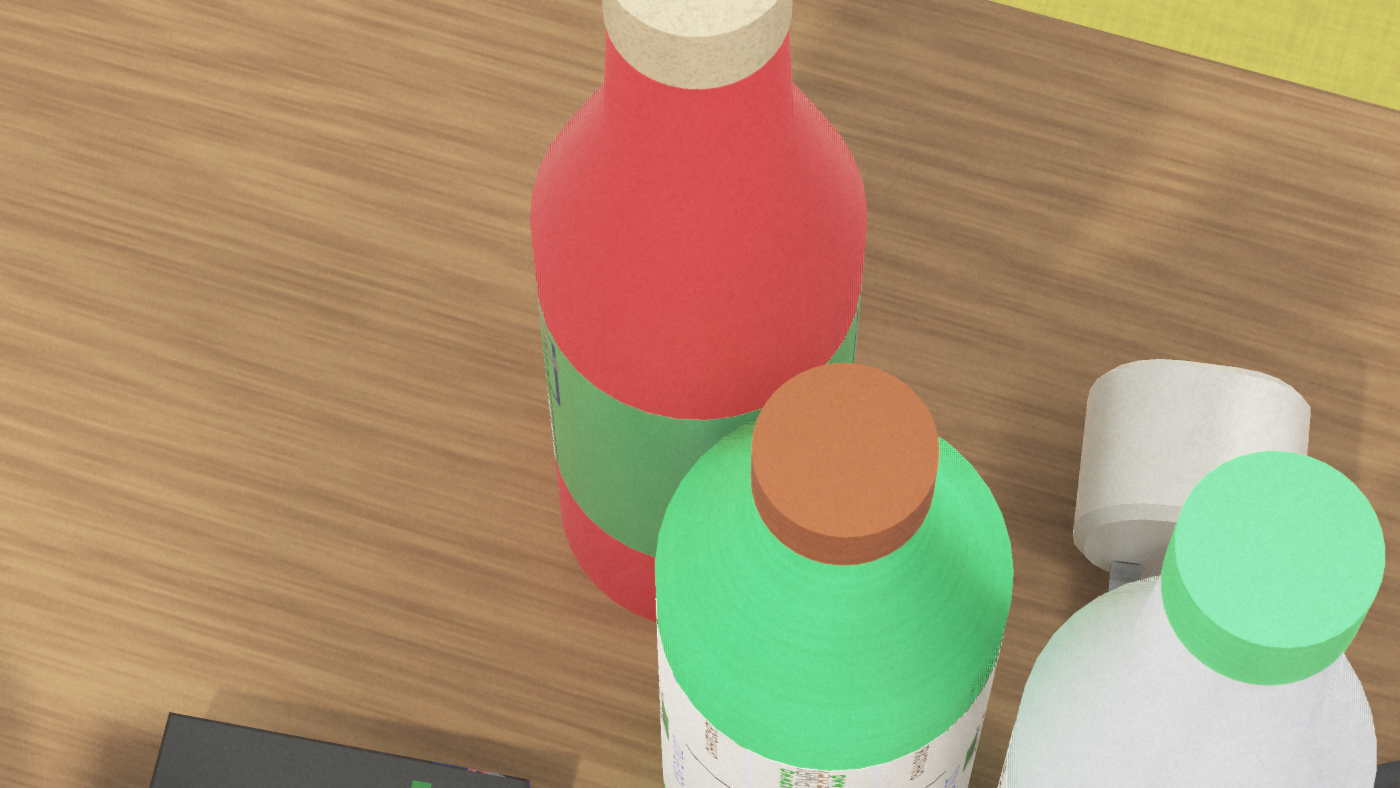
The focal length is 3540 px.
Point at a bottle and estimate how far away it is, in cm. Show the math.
Location: (684, 264)
Edges: (539, 311), (859, 311)
Size in the image = 859 - 539 = 320 px
Actual size ≈ 5.8 cm
Depth = focal length * actual size / size in the image = 3540 * 5.8 / 320 = 64.2 cm
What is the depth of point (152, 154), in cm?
78.8
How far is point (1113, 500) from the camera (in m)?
0.716
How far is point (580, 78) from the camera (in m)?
0.795
